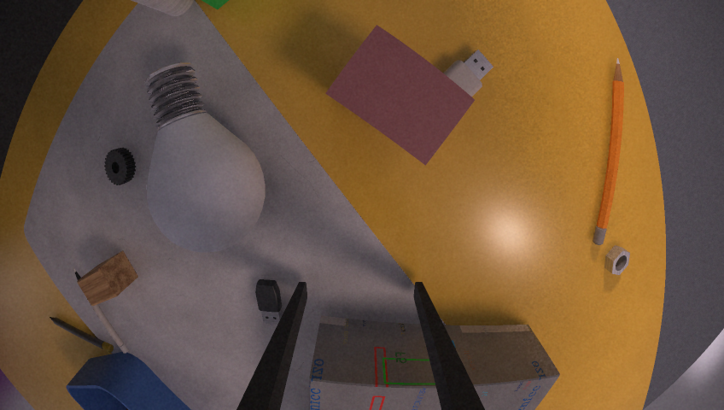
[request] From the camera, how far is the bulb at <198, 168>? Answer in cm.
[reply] 10.4 cm
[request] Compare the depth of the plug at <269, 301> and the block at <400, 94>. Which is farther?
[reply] the plug
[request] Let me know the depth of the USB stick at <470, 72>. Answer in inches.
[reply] 5.1 in
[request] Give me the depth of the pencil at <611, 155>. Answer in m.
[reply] 0.145 m
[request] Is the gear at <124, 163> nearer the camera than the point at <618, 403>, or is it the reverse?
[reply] the gear at <124, 163>
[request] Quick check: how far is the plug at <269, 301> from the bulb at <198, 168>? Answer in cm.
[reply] 10.0 cm
